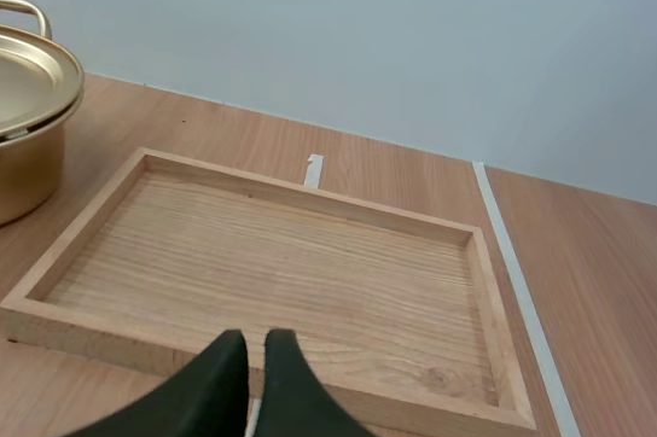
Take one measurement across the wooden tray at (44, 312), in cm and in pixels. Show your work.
Physical size ~ 26.1 cm
Opposite edges: (56, 240), (513, 345)
Size in the image = sqrt((513 - 56)**2 + (345 - 240)**2) = 469 px
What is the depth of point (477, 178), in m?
0.458
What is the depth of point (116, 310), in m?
0.247
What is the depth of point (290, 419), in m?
0.070
